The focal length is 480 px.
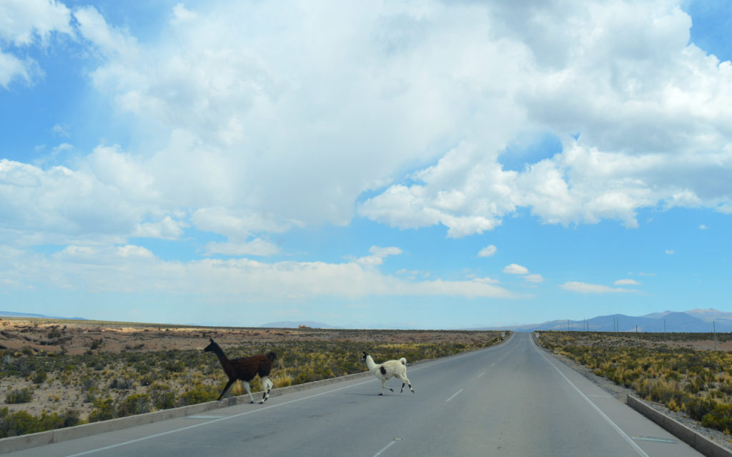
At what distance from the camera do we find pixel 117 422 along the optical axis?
10.1 metres

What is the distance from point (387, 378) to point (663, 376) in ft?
54.4

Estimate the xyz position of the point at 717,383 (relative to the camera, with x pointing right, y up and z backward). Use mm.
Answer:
(15613, -6893, -21453)

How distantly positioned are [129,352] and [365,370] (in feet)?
84.8

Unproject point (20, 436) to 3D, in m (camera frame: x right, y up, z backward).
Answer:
(-5.84, -3.51, -8.16)

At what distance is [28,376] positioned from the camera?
22.4 meters

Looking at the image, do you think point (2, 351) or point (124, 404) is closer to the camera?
point (124, 404)

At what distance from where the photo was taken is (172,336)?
7944cm

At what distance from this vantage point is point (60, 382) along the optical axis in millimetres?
21375

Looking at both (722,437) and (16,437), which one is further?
(722,437)

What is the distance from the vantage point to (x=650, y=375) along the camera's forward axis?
80.0 feet

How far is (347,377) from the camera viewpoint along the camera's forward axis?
71.7 ft

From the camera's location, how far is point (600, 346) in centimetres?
6562

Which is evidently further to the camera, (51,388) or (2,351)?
(2,351)

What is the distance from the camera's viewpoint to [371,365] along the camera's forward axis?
15422 millimetres

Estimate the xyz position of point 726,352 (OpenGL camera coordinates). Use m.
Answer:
(35.97, -12.34, -48.16)

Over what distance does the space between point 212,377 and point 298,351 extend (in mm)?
19919

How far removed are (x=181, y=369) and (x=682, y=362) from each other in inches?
1223

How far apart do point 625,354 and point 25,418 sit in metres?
46.8

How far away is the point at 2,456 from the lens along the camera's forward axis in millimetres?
7613

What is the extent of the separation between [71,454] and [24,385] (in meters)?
16.3

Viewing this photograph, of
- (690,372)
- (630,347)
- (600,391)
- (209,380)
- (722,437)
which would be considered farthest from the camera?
(630,347)

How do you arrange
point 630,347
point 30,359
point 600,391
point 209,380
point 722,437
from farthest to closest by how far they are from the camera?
point 630,347 → point 30,359 → point 209,380 → point 600,391 → point 722,437
